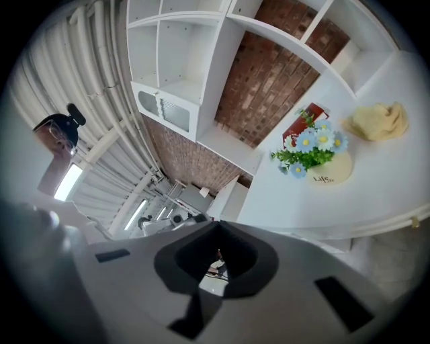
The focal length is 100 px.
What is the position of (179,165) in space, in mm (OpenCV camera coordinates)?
(-886, -112, 2205)

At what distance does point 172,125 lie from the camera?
27.60 inches

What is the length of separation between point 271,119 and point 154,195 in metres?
4.709

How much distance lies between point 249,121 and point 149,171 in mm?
2658

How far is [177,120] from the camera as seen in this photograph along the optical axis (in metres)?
0.635

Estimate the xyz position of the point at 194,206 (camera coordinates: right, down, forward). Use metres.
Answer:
(-0.593, 0.893, 2.411)

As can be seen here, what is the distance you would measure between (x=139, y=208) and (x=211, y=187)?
2.670 metres

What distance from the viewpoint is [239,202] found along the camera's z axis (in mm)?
1210

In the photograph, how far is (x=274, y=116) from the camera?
61.8cm

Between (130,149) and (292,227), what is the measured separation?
2242mm

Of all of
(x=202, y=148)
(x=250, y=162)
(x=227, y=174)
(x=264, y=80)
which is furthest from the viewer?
(x=227, y=174)

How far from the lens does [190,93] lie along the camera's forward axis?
0.509 m

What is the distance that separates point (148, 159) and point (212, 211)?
1.868 m

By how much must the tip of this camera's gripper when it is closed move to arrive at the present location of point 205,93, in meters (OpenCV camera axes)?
(-0.058, -0.430, 0.322)

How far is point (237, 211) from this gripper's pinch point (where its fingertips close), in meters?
1.149

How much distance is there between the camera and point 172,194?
9.652ft

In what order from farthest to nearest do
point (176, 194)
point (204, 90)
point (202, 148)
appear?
point (176, 194) > point (202, 148) > point (204, 90)

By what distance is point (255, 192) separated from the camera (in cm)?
59.9

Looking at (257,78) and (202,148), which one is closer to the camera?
(257,78)

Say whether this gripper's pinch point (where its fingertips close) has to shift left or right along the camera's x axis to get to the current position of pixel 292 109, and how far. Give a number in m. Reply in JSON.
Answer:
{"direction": "right", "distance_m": 0.435}

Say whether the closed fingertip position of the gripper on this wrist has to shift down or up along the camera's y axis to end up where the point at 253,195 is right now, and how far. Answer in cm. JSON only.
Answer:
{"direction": "down", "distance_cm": 9.7}

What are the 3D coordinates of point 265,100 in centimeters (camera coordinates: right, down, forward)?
(31.2, -46.5, 56.2)

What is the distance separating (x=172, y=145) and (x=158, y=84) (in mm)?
1248

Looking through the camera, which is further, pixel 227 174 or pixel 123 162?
pixel 123 162

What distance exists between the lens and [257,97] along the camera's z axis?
0.571 m

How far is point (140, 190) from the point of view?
270.3cm

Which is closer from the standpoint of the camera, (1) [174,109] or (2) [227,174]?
(1) [174,109]
